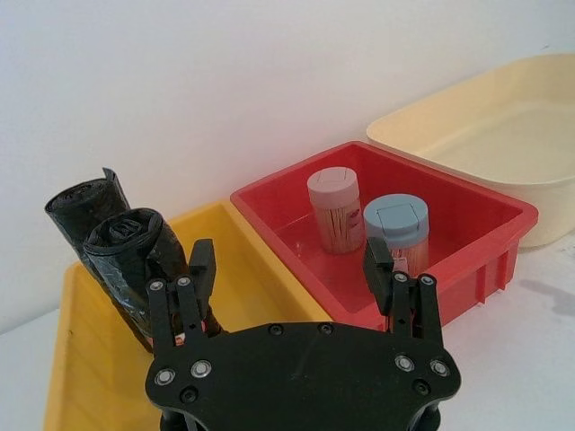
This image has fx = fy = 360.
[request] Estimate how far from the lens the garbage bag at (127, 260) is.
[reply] The camera is 17.2 cm from the garbage bag at (127, 260).
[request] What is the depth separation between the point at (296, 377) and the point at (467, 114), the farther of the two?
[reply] 41.4 cm, approximately.
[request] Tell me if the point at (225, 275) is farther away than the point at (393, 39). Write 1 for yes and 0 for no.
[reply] 0
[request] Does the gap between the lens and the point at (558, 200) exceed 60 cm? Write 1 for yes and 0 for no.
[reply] 0
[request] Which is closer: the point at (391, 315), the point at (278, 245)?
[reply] The point at (391, 315) sits closer.
